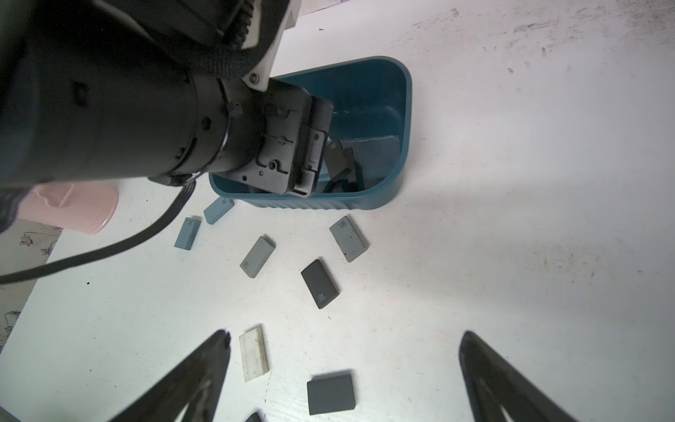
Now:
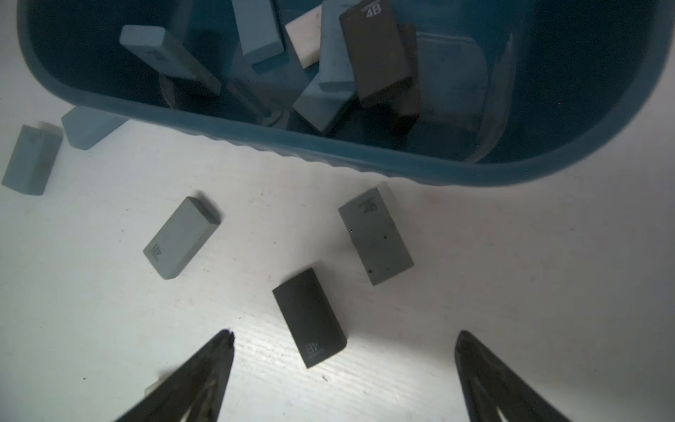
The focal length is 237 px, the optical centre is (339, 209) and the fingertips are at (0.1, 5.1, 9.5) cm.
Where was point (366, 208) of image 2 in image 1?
[341, 225]
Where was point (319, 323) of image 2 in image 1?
[323, 282]
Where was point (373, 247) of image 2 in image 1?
[346, 242]
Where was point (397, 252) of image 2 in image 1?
[357, 243]
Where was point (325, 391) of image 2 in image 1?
[329, 325]
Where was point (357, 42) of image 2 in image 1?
[327, 159]
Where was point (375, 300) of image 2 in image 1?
[351, 271]
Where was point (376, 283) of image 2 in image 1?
[350, 261]
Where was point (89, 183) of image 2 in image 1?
[212, 240]
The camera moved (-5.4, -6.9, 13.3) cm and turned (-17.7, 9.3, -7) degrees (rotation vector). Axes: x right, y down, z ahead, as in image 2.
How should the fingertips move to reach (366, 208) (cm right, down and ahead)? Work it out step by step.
Match in image 1: (341, 225)
Lens distortion: small
Without the rotation = (341, 225) rotated by (17.7, -9.3, 7) degrees = (304, 148)
Disparity in x = 304 - 366 = -62 px
Pixels from centre = 304 - 339 = -35 px
Depth = (focal length × move right - pixels from centre × move ahead) / disparity = (237 × (-5.4) - (-35) × 13.3) / (-62) = (-1279.8 - (-465.5)) / (-62) = -814.3 / (-62) = 13.1 cm
Right of the camera = (x - centre x) × depth / focal length = (366 - 339) × 13.1 / 237 = 1.5 cm
Down from the camera = (y - centre y) × depth / focal length = (208 - 209) × 13.1 / 237 = -0.1 cm
From the fingertips = (right, down, depth) - fingertips = (1.5, -0.1, 13.1) - (0.1, 5.1, 9.5) = (1.4, -5.2, 3.6) cm
Between the fingers? no
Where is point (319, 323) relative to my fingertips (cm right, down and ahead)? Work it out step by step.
Match in image 1: (323, 282)
Lens distortion: small
Without the rotation = (323, 282) rotated by (17.7, -9.3, 7) degrees = (281, 203)
Disparity in y = 203 - 323 = -120 px
Pixels from centre = 203 - 209 = -6 px
Depth = (focal length × move down - pixels from centre × move ahead) / disparity = (237 × (-6.9) - (-6) × 13.3) / (-120) = (-1635.3 - (-79.8)) / (-120) = -1555.5 / (-120) = 13.0 cm
Right of the camera ≈ -1.1 cm
Down from the camera ≈ 5.8 cm
From the fingertips = (right, down, depth) - fingertips = (-1.1, 5.8, 13.0) - (0.1, 5.1, 9.5) = (-1.2, 0.7, 3.5) cm
Between the fingers? no
